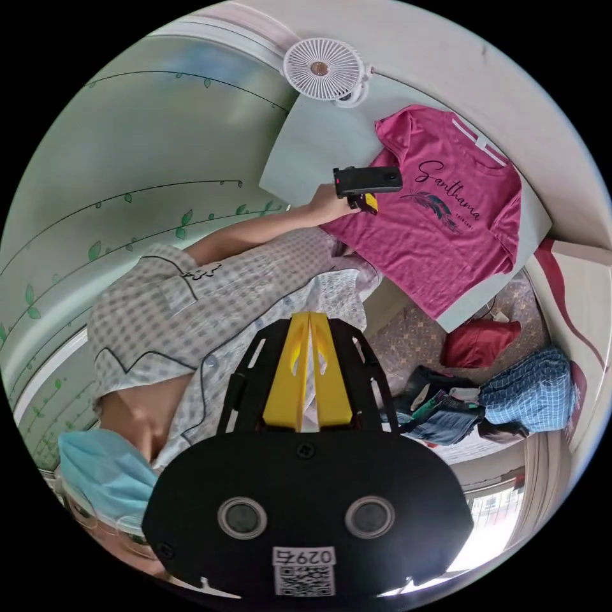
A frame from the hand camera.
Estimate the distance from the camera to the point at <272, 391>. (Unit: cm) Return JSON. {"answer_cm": 6.8}
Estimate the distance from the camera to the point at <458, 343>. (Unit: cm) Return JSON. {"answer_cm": 83.8}
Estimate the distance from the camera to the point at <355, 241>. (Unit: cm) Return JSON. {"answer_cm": 62.1}
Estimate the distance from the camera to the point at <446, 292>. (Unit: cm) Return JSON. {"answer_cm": 55.5}
